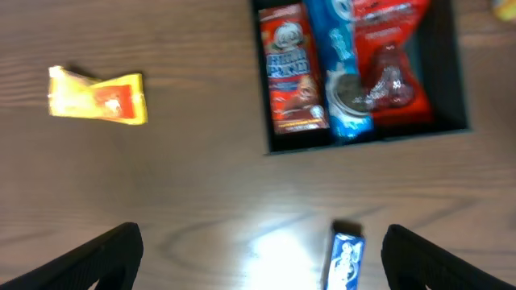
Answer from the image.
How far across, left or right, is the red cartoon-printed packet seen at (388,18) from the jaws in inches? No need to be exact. Right 5 inches.
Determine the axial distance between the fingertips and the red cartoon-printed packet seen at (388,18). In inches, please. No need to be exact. Approximately 9 inches.
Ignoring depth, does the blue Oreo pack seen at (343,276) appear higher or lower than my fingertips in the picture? Lower.
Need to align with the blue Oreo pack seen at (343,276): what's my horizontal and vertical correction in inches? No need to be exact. Right 4 inches and down 8 inches.
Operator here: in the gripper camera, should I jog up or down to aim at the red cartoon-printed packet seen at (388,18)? Up.
